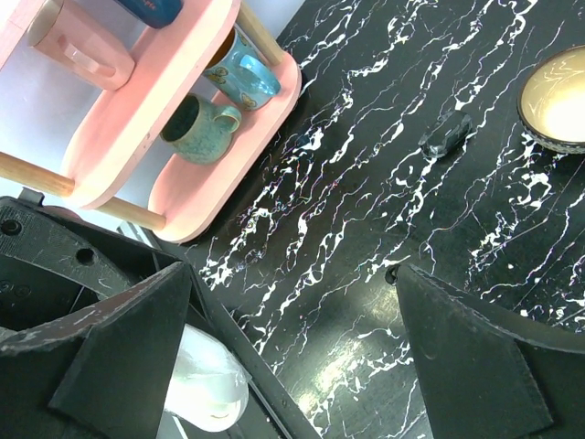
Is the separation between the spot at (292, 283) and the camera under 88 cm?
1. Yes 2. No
1

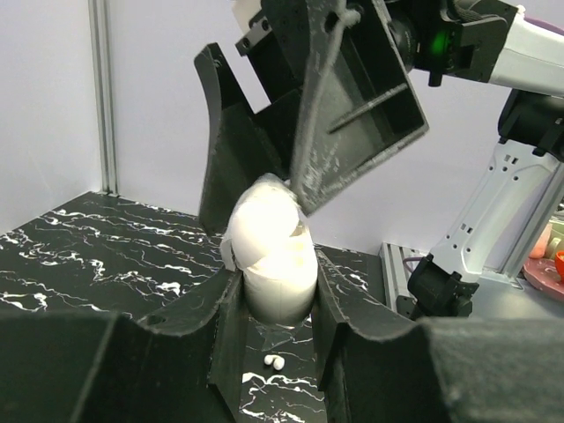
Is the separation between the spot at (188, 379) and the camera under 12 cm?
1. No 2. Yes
2

